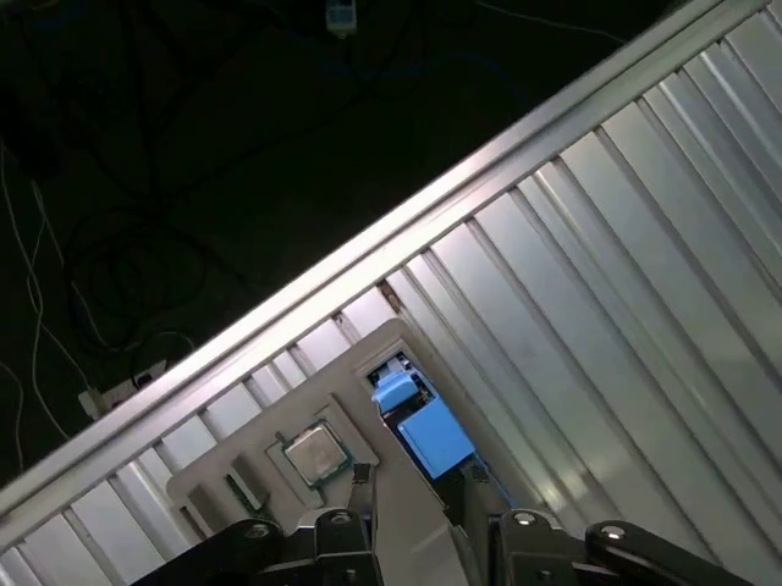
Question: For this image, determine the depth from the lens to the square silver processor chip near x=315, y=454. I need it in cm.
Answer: About 32.8cm

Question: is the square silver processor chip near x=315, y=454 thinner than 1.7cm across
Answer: No

